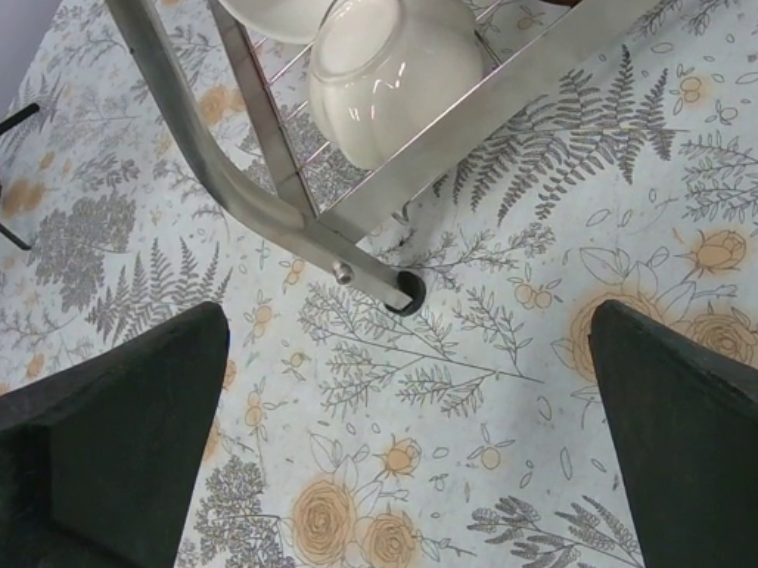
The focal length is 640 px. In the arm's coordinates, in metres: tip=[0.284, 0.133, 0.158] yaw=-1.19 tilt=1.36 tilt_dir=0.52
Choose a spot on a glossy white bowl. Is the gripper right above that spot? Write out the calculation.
Glossy white bowl: at (394, 53)
Going straight down, the gripper lands at: (605, 413)
Gap right in the picture: about -0.047 m
Gap up in the picture: about 0.148 m
Picture right, in the arm's axes = (cos(yaw), sin(yaw)) = (cos(-1.19), sin(-1.19)) = (0.372, -0.928)
Picture up, in the arm's axes = (-sin(yaw), cos(yaw)) = (0.928, 0.372)
Move = gap right * picture right + gap up * picture up = -0.047 * (0.372, -0.928) + 0.148 * (0.928, 0.372) = (0.120, 0.099) m
Target = tip + move = (0.284, 0.133) + (0.120, 0.099) = (0.404, 0.232) m
Length of the move = sqrt(0.120^2 + 0.099^2) = 0.156 m
Lined up (within 0.02 m)? 0.156 >= 0.02, so no
